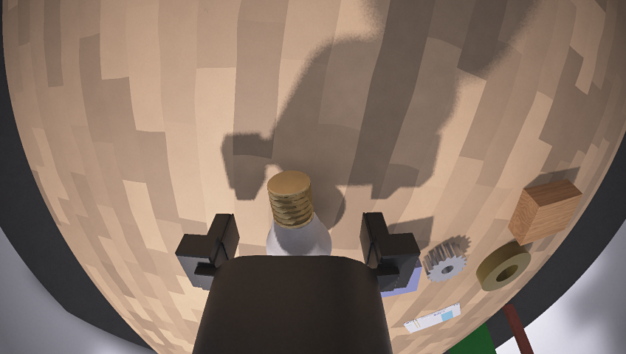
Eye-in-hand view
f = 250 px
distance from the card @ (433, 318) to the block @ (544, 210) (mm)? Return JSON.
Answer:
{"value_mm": 234}
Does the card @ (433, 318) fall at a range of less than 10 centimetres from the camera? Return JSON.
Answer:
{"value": false}
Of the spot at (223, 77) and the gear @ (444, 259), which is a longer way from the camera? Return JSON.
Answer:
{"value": "gear @ (444, 259)"}
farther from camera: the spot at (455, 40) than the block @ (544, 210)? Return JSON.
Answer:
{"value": false}
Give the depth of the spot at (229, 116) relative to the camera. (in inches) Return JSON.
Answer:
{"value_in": 5.8}
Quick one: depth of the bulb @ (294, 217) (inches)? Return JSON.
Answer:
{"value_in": 5.7}
